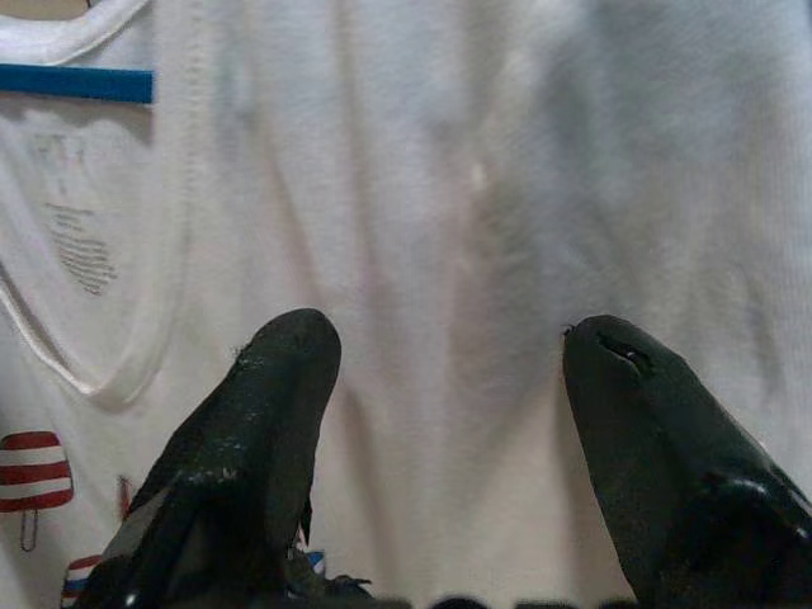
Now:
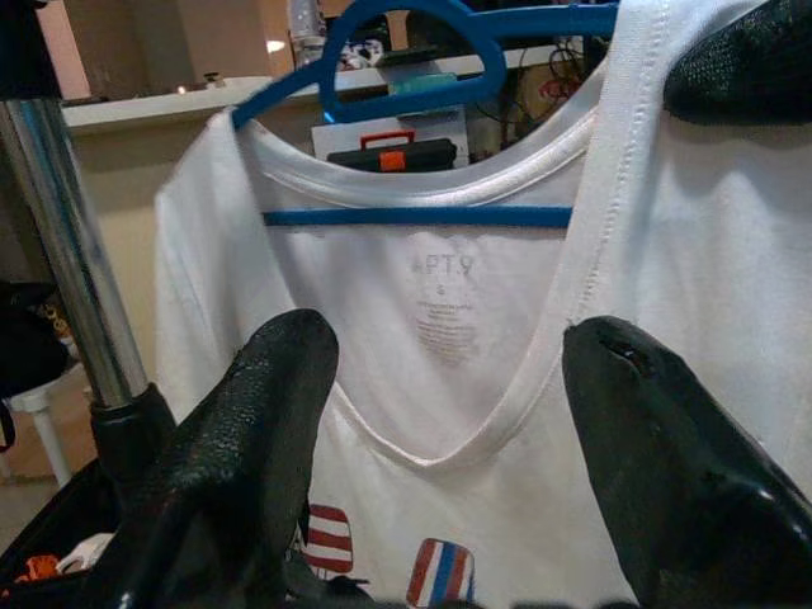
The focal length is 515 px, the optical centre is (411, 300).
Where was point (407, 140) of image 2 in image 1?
out of view
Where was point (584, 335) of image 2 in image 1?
on the gripper
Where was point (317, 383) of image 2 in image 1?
on the gripper
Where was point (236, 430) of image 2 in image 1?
on the gripper
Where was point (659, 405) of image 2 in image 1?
on the gripper
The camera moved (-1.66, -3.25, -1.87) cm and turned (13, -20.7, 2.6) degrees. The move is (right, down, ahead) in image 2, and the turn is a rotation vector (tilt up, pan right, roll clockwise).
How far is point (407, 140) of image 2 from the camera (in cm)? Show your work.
In image 1: out of view, so can't triangulate
Depth by eye: about 93.9 cm
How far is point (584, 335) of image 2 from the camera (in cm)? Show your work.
In image 1: it moves with the camera, so can't triangulate
Depth by eye: about 9.2 cm
